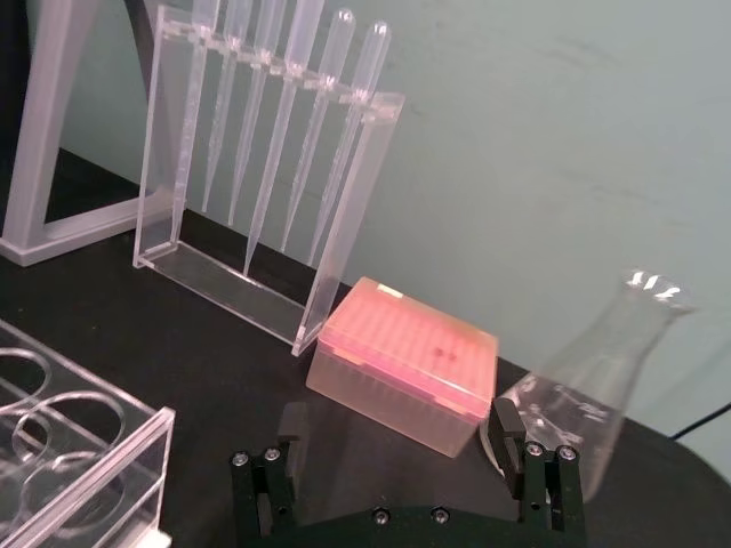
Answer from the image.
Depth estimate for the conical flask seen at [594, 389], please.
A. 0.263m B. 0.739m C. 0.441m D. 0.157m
A

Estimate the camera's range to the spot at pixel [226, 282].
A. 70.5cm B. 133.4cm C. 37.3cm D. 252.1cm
C

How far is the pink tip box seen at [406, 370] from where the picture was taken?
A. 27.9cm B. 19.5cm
A

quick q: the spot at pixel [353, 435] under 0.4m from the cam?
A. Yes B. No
A

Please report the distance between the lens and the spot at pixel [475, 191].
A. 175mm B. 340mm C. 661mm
C

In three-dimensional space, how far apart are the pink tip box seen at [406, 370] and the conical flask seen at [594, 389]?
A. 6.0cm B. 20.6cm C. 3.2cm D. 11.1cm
D

